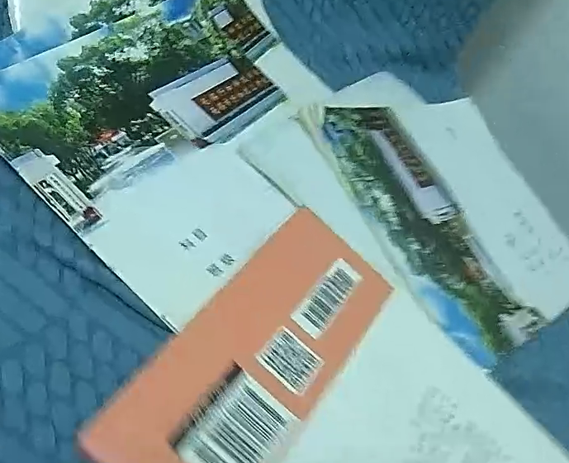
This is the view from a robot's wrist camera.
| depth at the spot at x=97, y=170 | 26.2 centimetres |
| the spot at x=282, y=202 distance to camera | 30.5 centimetres |
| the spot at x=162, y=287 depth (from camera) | 24.6 centimetres |
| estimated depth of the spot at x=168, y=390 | 22.0 centimetres |
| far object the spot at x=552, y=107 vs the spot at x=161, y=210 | the spot at x=552, y=107 |
